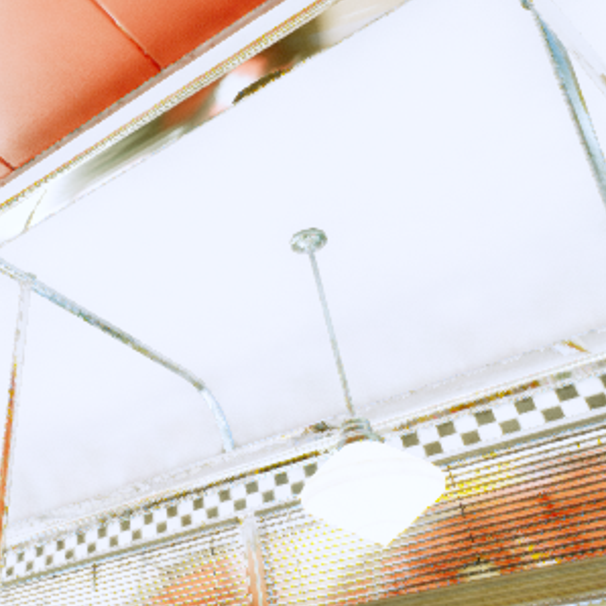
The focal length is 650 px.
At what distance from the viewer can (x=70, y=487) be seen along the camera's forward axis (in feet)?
12.6

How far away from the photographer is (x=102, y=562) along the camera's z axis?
3711 millimetres

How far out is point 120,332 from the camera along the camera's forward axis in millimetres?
2910

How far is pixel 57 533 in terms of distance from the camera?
3.82 m

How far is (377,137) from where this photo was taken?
221 cm

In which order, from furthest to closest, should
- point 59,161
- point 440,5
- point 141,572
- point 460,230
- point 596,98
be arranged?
1. point 141,572
2. point 460,230
3. point 596,98
4. point 59,161
5. point 440,5

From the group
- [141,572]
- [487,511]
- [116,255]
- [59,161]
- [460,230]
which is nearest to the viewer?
[59,161]

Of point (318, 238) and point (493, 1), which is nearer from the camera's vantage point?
point (493, 1)

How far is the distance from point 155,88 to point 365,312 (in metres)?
1.60

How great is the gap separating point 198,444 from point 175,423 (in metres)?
0.16

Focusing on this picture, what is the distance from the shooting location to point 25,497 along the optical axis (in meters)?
3.97

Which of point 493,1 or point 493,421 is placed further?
point 493,421

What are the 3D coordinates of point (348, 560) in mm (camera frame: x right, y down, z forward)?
(155, 1098, 3143)

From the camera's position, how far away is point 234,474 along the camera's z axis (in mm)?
3399

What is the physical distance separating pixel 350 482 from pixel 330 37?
3.99ft

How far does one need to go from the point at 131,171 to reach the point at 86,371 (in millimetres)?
1420

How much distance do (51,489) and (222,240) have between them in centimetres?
229

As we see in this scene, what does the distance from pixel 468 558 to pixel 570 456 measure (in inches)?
22.2

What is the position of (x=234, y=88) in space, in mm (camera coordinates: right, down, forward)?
(-198, -618, 1796)

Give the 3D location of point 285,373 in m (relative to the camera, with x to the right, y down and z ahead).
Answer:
(-0.12, 0.33, 3.36)

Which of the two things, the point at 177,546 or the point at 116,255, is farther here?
the point at 177,546

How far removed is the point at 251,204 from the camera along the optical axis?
2.37 m

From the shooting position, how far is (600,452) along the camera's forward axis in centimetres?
289
